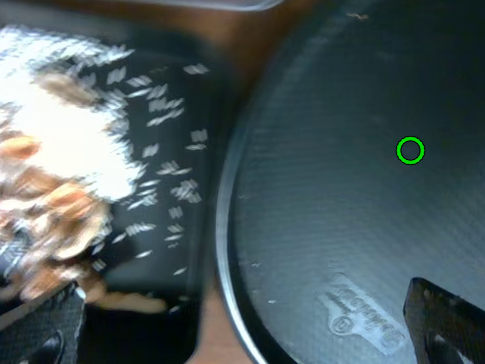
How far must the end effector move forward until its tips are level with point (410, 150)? 12.3 centimeters.
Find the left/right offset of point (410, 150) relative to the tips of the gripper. 10.3 centimeters right.
